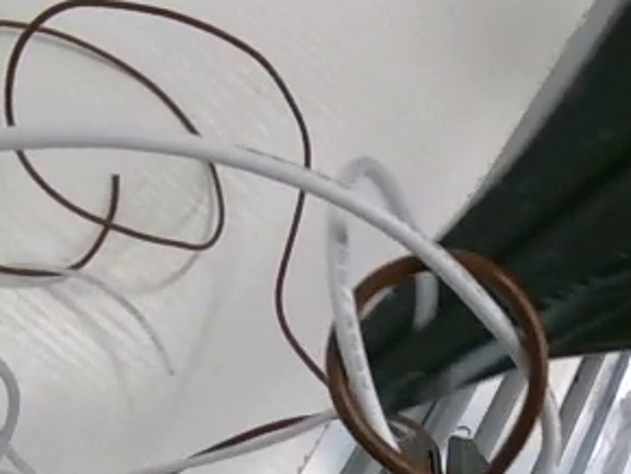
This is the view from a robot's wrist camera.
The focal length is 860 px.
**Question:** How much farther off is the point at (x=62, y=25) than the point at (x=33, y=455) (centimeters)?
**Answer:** The distance from the camera to the point at (x=62, y=25) exceeds that to the point at (x=33, y=455) by 4.9 cm.

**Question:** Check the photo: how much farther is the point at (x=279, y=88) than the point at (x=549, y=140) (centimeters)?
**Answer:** Relative to the camera, the point at (x=279, y=88) is deeper than the point at (x=549, y=140) by 21.0 cm.

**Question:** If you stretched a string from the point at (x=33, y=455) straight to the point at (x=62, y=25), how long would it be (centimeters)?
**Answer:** distance from the point at (x=33, y=455) to the point at (x=62, y=25) is roughly 13.2 cm

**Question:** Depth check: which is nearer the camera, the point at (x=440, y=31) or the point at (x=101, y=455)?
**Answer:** Of the point at (x=440, y=31) and the point at (x=101, y=455), the one in front from the camera's view is the point at (x=101, y=455).

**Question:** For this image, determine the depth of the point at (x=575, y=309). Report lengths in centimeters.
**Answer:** The range from the camera to the point at (x=575, y=309) is 11.2 cm.

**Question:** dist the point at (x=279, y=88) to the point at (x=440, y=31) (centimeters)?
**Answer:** In the real scene, the point at (x=279, y=88) and the point at (x=440, y=31) are separated by 8.8 cm, point to point.

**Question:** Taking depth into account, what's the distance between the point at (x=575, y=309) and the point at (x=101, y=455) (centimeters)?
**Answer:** Going straight from the point at (x=575, y=309) to the point at (x=101, y=455) covers 17.2 cm.

